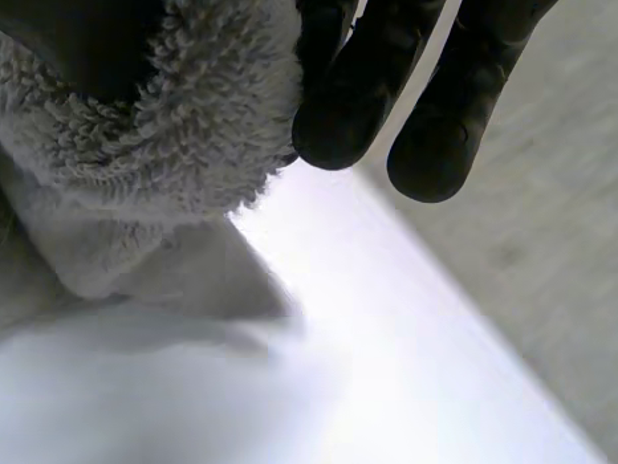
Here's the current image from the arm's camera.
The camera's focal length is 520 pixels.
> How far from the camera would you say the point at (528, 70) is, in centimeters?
roughly 58.4 cm
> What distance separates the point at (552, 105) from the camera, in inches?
roughly 22.6 in
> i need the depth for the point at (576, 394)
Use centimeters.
roughly 58.5 cm
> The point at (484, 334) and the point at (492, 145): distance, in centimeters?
roughly 21.3 cm
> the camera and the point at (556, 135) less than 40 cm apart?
no
